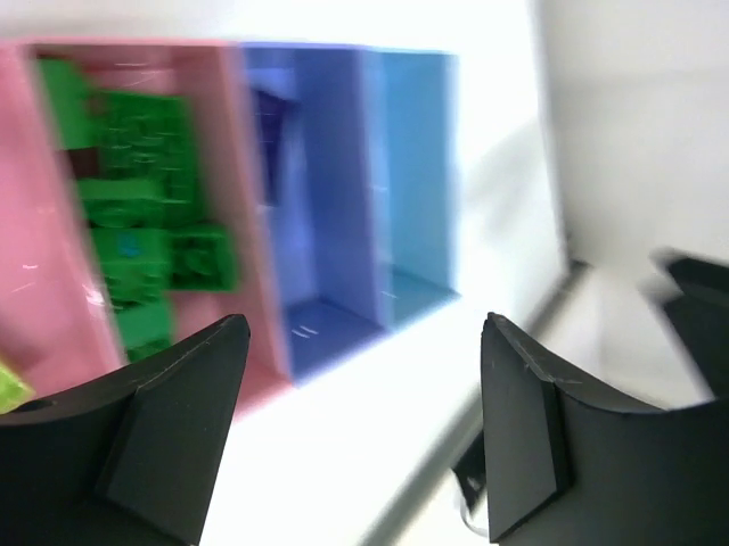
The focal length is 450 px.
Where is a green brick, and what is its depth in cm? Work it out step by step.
Position in the image: (130, 201)
Edges: (121, 180), (122, 227)
Span in the image = sqrt((122 - 121)^2 + (227 - 180)^2) = 47 px
True span: about 2.1 cm
Distance from the camera = focal length * true span / span in the image = 450 * 2.1 / 47 = 20.1 cm
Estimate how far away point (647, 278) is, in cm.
63.1
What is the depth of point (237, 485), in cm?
31.9
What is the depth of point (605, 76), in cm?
50.1
